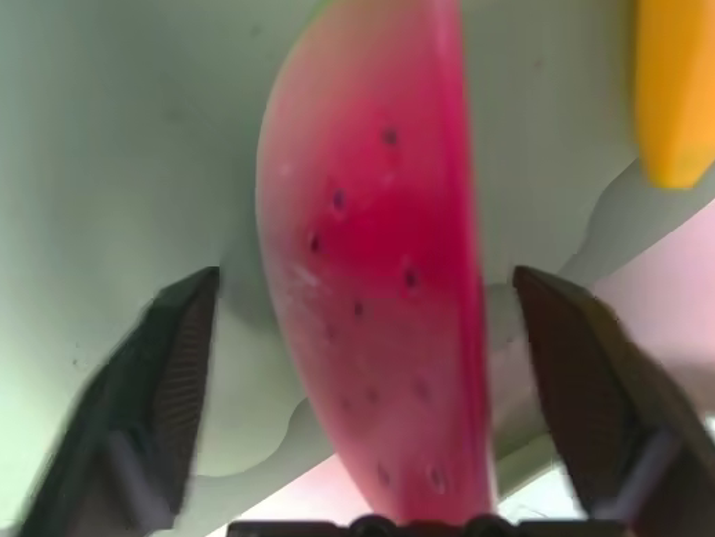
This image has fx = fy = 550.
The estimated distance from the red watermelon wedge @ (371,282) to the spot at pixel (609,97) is 0.090 metres.
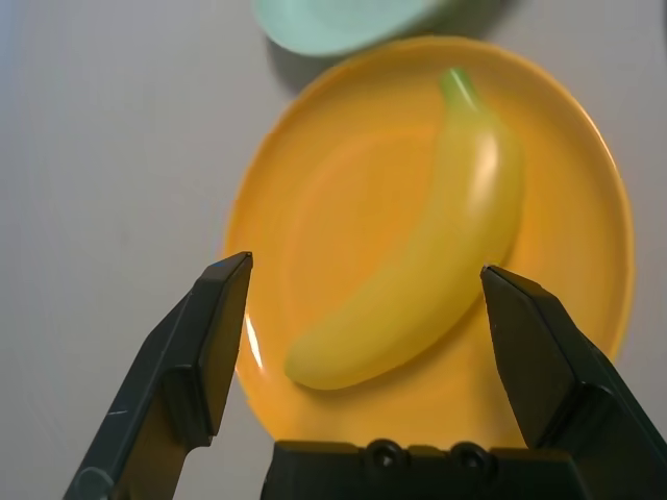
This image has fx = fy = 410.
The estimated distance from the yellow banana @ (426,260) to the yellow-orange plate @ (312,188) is 0.080 metres.
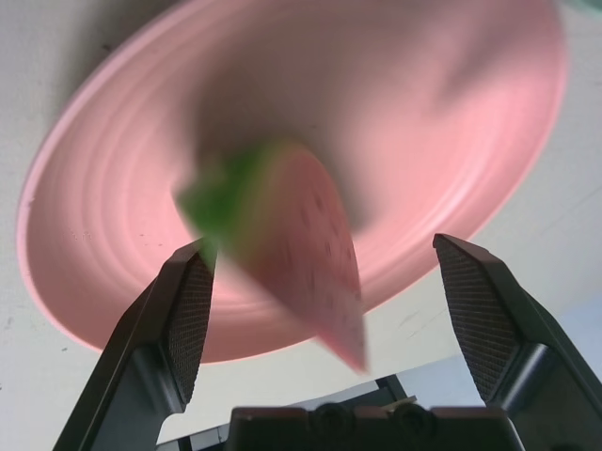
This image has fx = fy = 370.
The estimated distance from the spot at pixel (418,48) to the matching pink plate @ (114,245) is 0.126 metres.
